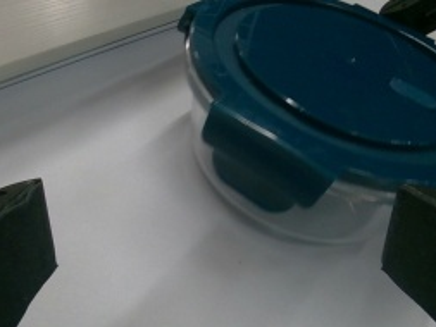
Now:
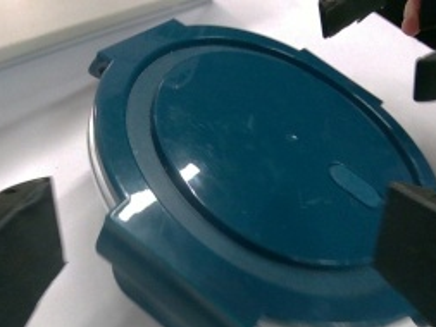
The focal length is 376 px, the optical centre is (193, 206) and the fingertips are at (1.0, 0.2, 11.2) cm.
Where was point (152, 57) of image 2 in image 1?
[226, 12]
